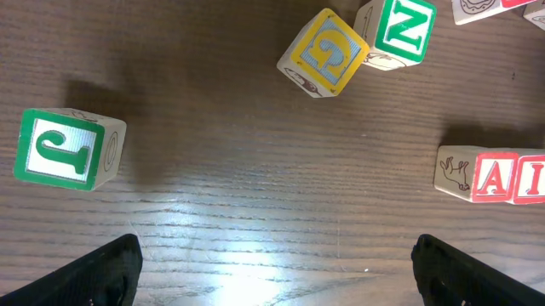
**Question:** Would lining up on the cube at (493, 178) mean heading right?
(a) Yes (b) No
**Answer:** (a) Yes

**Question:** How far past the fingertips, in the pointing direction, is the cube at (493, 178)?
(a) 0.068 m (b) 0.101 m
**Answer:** (a) 0.068 m

